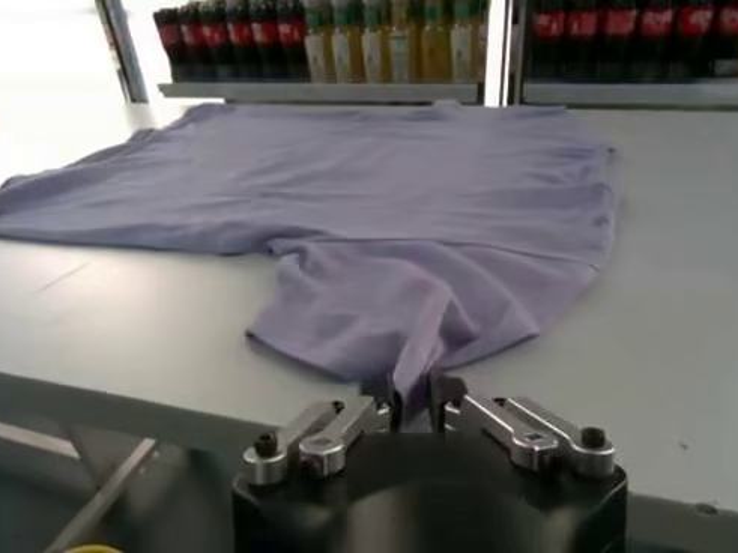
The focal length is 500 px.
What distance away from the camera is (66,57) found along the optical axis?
227.3cm

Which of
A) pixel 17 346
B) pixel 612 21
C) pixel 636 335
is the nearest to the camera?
pixel 636 335

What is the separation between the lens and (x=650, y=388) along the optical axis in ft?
0.792

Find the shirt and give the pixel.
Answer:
(365, 196)

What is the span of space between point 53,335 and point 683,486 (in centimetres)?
35.3

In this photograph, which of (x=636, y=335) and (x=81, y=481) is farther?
(x=81, y=481)

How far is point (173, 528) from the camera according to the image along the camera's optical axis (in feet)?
3.393

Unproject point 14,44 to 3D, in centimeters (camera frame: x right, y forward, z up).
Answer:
(-157.2, 232.1, 103.2)

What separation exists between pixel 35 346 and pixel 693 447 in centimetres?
36.3

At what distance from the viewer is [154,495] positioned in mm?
1099

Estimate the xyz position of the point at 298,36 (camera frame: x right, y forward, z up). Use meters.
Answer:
(-0.149, 1.080, 0.512)

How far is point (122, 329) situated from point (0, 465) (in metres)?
1.184

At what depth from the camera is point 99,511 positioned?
104.0 cm

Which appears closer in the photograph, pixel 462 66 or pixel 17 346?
pixel 17 346

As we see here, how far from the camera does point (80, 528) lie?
1011 mm

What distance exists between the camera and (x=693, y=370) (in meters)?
0.248

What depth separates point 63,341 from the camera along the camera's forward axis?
31.5 centimetres

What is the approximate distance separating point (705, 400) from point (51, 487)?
130.3 cm
